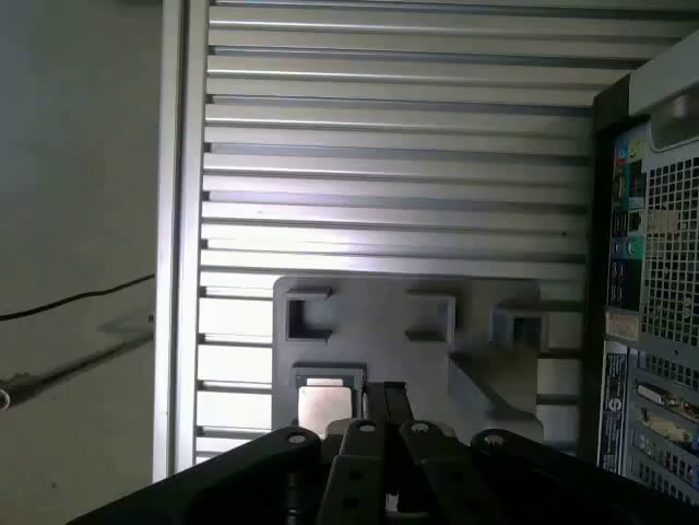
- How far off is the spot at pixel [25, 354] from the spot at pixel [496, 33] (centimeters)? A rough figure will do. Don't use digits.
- One hundred forty-two centimetres.
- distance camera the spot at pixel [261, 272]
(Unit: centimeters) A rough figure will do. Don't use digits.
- Thirty-six centimetres.
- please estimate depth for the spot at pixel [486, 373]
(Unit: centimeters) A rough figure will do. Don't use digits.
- Thirty-five centimetres.
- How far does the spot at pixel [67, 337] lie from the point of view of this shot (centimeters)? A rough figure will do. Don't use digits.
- One hundred twenty centimetres.
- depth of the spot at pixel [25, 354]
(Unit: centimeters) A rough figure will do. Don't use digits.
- One hundred twenty-one centimetres.
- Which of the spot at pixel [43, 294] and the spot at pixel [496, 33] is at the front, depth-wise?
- The spot at pixel [496, 33].
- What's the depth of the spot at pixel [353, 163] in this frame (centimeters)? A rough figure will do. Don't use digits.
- Thirty-five centimetres.
